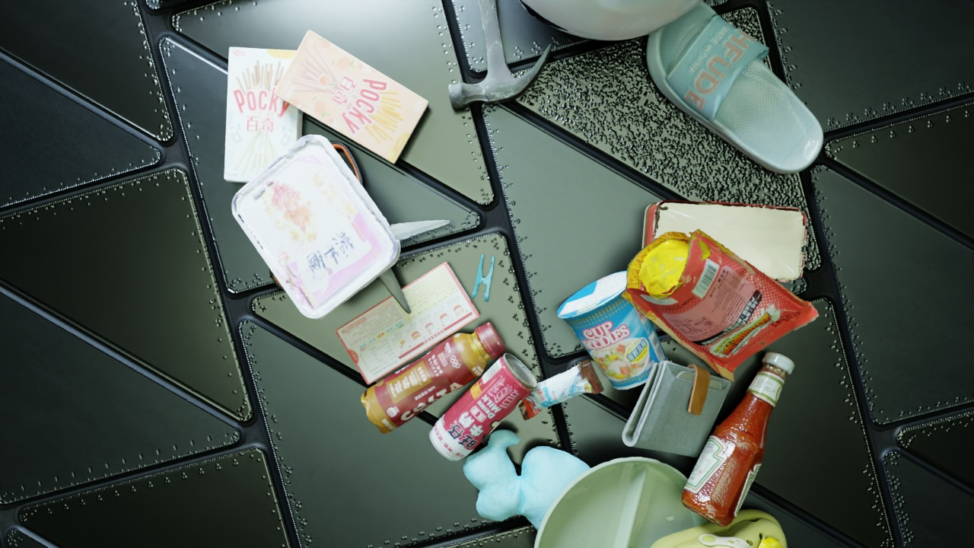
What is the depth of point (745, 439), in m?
0.768
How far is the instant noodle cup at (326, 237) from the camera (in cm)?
78.4
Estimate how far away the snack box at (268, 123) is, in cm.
82.6
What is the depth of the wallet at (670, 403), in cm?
78.4
